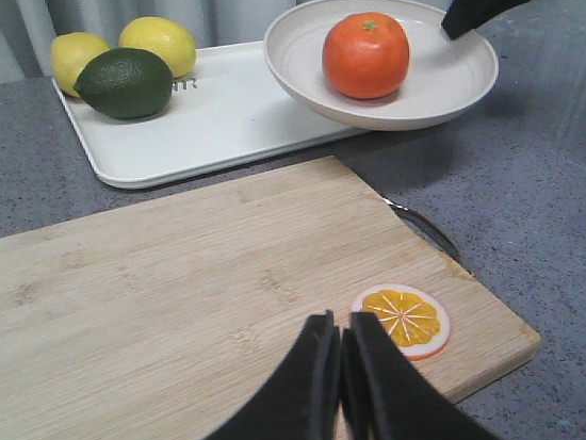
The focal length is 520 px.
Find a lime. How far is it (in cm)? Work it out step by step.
Location: (125, 84)
Edge pixels: (123, 48), (123, 118)
Size in pixels = 118 - 48 = 70 px
Real size ~ 6.4 cm
Depth = focal length * real size / size in pixels = 520 * 6.4 / 70 = 47.5 cm
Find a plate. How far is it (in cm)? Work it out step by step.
Location: (452, 74)
Edge pixels: (265, 57), (497, 68)
Size in pixels = sqrt((497 - 265)**2 + (68 - 57)**2) = 232 px
Real size ~ 19.2 cm
Depth = focal length * real size / size in pixels = 520 * 19.2 / 232 = 43.0 cm
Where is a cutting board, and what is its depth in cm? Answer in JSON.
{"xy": [151, 313], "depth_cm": 30.4}
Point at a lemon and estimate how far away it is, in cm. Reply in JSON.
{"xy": [161, 36], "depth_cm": 55.8}
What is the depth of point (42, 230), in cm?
35.6
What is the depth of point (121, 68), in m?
0.48
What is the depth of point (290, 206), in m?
0.40
